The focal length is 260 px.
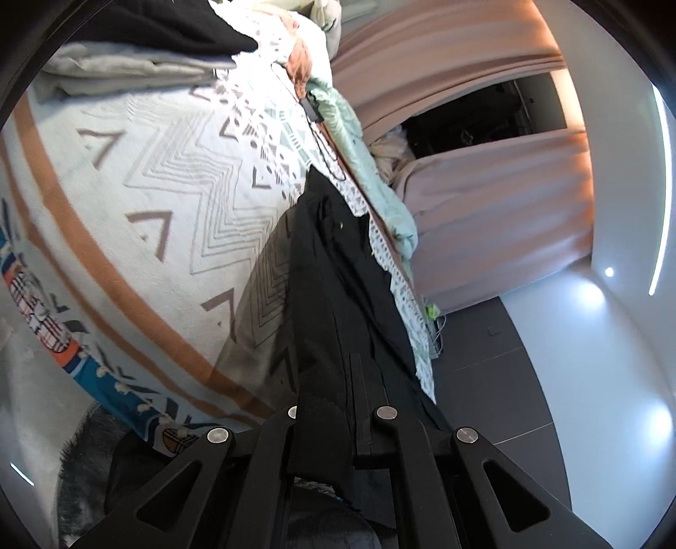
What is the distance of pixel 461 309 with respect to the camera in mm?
2236

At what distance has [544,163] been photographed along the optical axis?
1.315 metres

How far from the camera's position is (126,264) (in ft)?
0.394

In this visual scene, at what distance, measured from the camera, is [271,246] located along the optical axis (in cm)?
29.4

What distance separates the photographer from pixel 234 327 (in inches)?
7.71

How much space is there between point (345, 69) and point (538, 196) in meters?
1.681

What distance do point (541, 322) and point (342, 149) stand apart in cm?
206.7

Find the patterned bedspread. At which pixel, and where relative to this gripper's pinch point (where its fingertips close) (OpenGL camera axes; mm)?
[168,178], offset (-140, 129, -36)

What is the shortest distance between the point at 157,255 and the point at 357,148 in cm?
141.8

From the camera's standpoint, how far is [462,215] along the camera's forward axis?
169.0 cm

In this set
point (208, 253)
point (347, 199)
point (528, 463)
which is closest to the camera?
point (208, 253)

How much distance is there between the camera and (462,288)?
2052 millimetres

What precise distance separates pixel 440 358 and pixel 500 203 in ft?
4.324

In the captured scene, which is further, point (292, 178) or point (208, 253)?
point (292, 178)

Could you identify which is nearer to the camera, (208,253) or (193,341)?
(193,341)

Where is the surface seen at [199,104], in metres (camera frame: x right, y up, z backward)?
(-0.172, 0.232, -0.224)

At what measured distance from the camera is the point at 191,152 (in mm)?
200

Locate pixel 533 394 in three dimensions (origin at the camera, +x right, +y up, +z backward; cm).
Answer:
(140.2, -73.6, -137.1)

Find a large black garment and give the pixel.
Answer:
(338,275)
